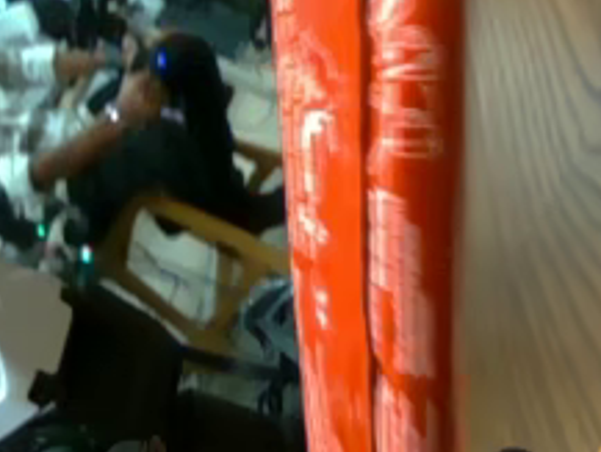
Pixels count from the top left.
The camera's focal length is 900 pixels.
The camera depth at the surface at x=131, y=270 is 2.03 m.
The distance from the camera to the surface at x=42, y=231 is 1.93 m.
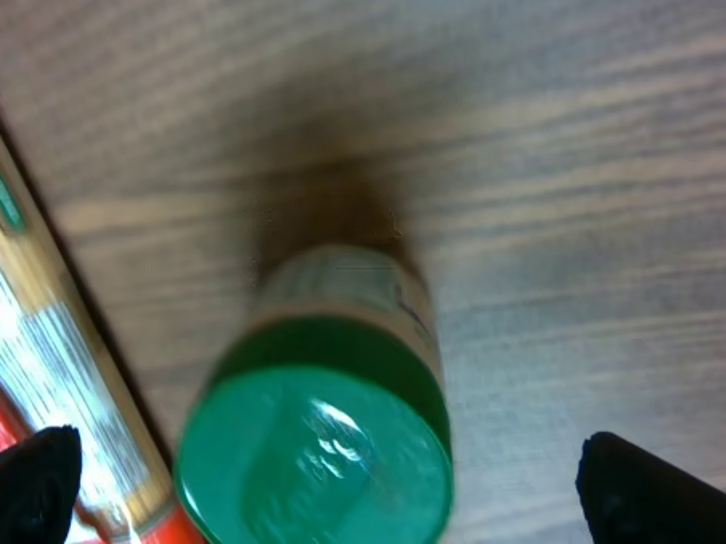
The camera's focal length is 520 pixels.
The camera depth at the surface at x=224, y=249 is 0.19 m.
The distance from the camera to the surface at x=511, y=445 is 0.21 m.
